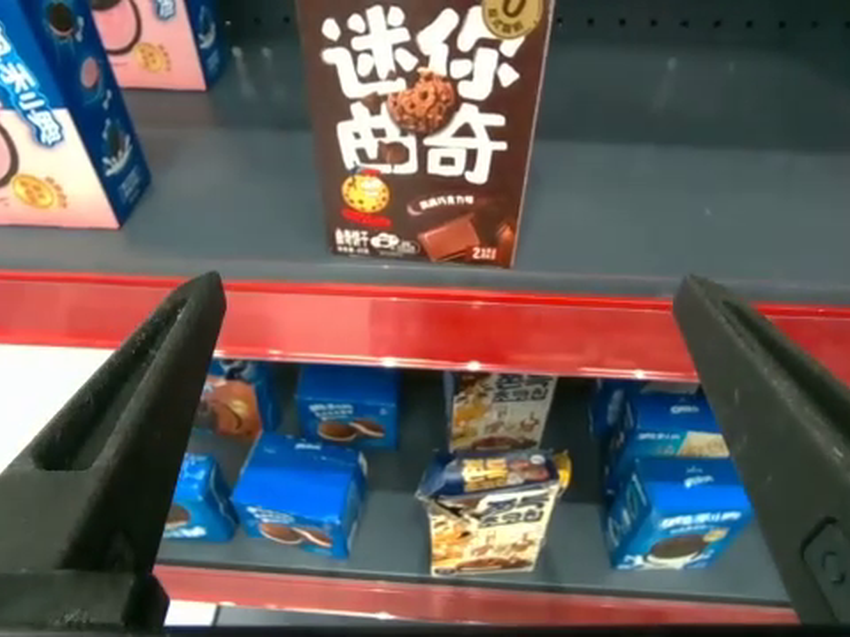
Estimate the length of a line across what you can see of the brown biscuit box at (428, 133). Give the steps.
Physical size ≈ 8.6 cm
Opposite edges: (316, 133), (532, 133)
Size in pixels = 532 − 316 = 216 px
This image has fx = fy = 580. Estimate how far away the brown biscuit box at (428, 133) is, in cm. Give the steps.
Depth = focal length × physical size / size in pixels = 580 × 8.6 / 216 = 23.1 cm
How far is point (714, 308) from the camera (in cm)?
11.3
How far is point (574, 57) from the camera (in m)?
0.409
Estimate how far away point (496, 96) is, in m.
0.216
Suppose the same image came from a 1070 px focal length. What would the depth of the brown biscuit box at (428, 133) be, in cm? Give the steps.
Depth = focal length × physical size / size in pixels = 1070 × 8.6 / 216 = 42.6 cm
